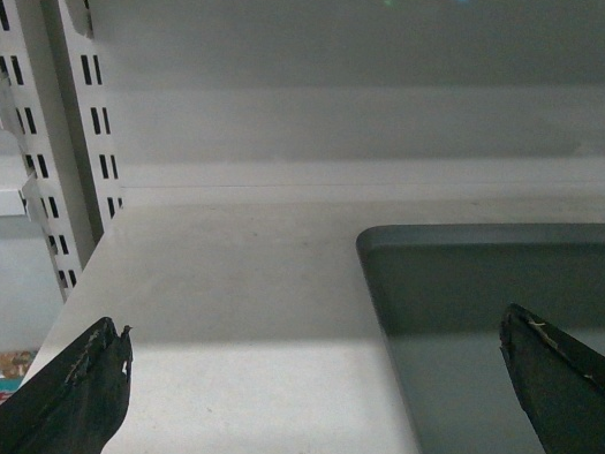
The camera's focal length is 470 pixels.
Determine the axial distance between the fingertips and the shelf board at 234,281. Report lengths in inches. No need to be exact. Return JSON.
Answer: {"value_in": 9}
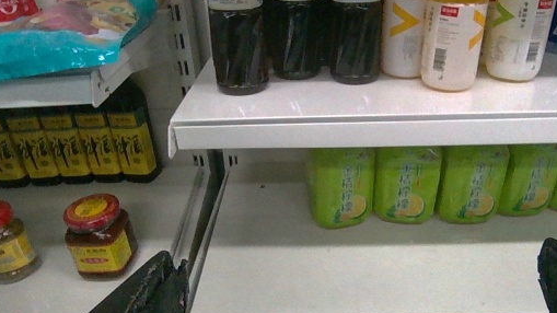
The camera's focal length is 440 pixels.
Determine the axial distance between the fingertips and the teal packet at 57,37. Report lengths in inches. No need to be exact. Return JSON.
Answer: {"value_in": 14}
